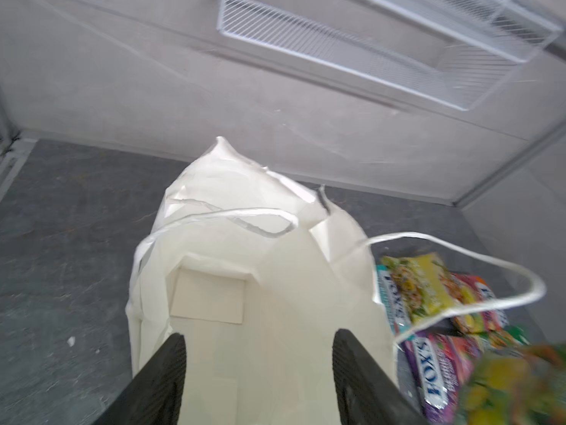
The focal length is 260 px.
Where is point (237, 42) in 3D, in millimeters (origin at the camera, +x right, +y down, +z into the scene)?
(-77, -264, 411)

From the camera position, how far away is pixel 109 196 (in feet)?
1.393

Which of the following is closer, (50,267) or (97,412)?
(97,412)

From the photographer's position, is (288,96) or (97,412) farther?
(288,96)

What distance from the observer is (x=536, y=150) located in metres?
0.734

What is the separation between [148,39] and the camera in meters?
0.381

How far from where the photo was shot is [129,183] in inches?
17.82

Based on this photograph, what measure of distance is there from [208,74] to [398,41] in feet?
1.115

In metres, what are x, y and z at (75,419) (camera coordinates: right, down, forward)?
(-0.231, 0.214, 0.273)

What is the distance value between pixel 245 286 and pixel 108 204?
26.9 centimetres

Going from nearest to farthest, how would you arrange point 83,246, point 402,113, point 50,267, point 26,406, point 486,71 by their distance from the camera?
point 26,406, point 50,267, point 83,246, point 486,71, point 402,113

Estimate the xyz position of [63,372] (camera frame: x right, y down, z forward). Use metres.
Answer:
(-0.260, 0.177, 0.288)

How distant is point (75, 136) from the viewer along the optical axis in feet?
1.551

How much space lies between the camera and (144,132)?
498 millimetres

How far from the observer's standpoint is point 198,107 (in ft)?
1.579

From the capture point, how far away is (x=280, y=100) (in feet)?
1.662

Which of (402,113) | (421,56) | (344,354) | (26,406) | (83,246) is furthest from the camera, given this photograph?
(402,113)

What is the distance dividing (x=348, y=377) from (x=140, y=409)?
60mm

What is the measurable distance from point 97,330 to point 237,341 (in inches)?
7.38

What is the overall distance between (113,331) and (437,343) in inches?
20.72

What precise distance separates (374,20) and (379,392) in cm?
50.9

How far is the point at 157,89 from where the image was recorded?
1.446 ft

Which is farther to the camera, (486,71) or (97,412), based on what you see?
(486,71)
